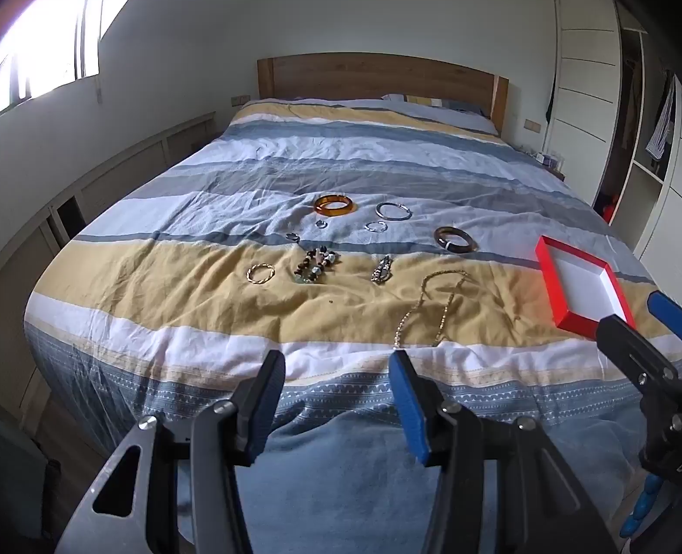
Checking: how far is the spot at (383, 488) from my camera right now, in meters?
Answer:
Close to 0.163 m.
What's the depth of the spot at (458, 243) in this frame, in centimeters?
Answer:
The spot at (458, 243) sits about 43.8 cm away.
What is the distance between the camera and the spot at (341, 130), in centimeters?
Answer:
Roughly 108.4 cm from the viewpoint.
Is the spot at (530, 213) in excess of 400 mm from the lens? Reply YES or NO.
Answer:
YES
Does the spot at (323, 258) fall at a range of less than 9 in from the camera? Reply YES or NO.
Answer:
NO
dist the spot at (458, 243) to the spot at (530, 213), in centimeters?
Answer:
Somewhere around 27.9 cm.
